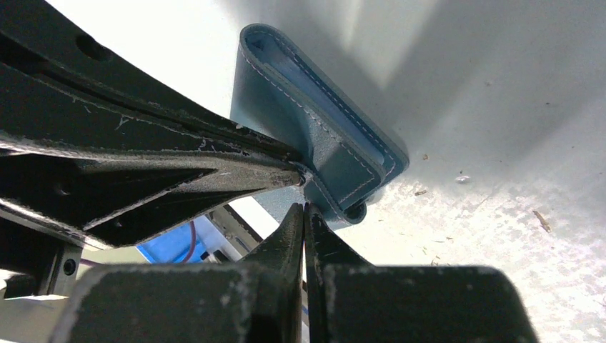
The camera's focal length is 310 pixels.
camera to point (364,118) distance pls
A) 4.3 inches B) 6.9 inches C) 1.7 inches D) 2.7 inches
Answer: A)
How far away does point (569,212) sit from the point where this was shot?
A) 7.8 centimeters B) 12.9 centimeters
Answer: A)
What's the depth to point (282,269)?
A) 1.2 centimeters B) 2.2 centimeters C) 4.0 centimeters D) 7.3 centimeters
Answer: D)
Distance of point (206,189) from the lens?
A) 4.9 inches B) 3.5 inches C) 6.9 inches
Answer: A)
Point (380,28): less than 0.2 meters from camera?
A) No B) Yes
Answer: B)
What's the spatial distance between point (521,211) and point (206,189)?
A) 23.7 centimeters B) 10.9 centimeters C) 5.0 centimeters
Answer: B)
